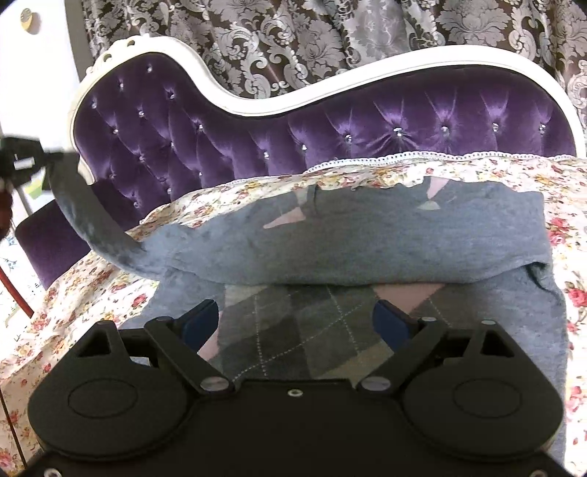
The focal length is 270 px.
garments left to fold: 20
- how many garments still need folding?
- 20 garments
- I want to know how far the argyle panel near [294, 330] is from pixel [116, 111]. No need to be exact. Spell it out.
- Seven hundred forty-one millimetres.
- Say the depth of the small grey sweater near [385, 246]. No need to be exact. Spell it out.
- Two hundred thirty-four millimetres.
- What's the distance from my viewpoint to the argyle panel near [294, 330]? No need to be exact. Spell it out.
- One hundred seventy-five millimetres.
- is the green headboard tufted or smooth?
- the headboard is tufted, but it's purple, not green.
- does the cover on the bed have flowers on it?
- yes, it's floral
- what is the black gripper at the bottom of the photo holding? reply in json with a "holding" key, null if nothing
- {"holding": null}
